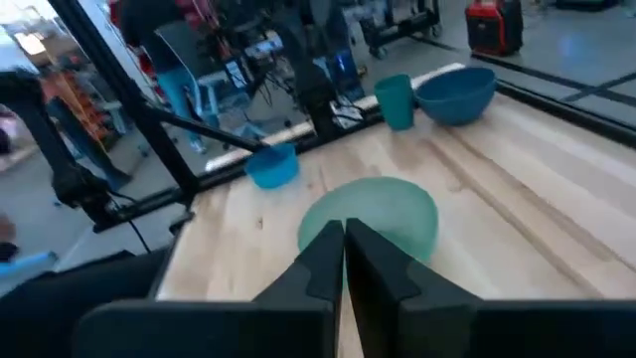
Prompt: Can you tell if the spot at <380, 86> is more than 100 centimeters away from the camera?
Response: no

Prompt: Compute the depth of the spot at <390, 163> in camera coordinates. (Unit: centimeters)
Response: about 60.0 centimeters

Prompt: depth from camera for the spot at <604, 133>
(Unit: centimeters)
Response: about 46.3 centimeters

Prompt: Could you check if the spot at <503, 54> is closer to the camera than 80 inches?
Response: no

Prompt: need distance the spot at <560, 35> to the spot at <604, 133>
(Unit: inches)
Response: about 116.6 inches

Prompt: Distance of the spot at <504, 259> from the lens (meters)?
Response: about 0.357 meters

